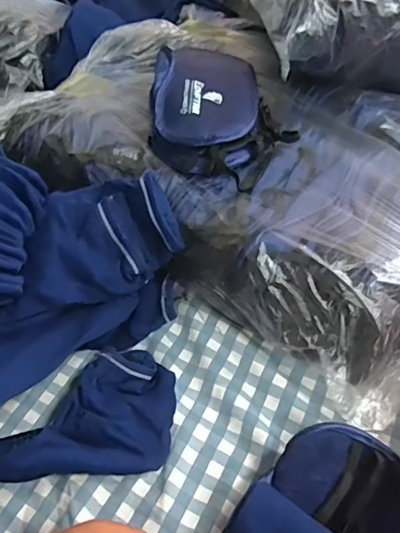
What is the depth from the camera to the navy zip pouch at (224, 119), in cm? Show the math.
Edge pixels: (148, 138), (299, 137)
Physical size across the line of sight ≈ 12.9 cm
Size in pixels = sqrt((299 - 148)^2 + (138 - 137)^2) = 151 px
Focal length ≈ 480 px
Depth = focal length * physical size / size in pixels = 480 * 12.9 / 151 = 41.0 cm
